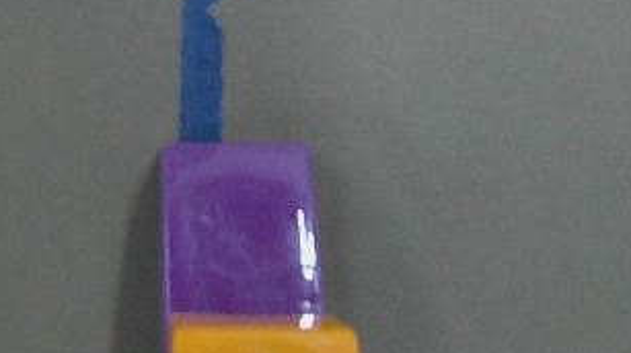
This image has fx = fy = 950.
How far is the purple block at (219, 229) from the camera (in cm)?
19.0
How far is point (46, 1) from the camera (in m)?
0.219
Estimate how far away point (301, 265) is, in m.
0.188
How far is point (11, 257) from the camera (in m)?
0.212
